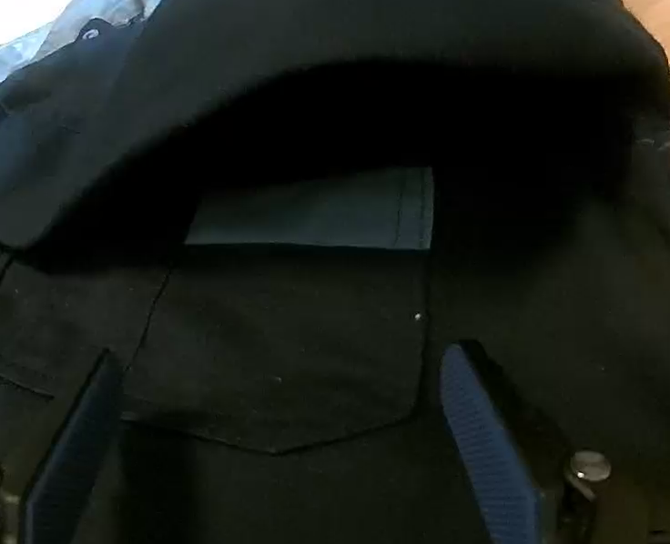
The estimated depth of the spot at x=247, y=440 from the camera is 12 cm.
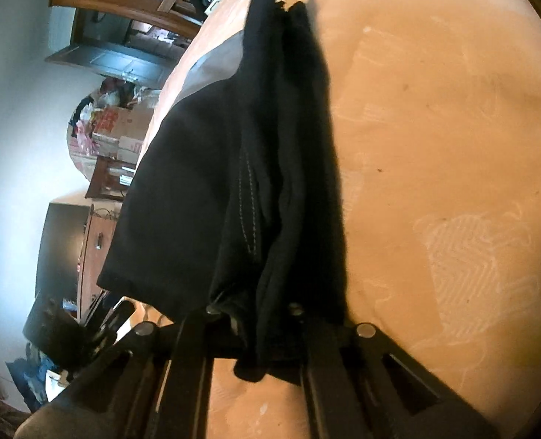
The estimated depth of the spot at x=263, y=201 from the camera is 10 cm.
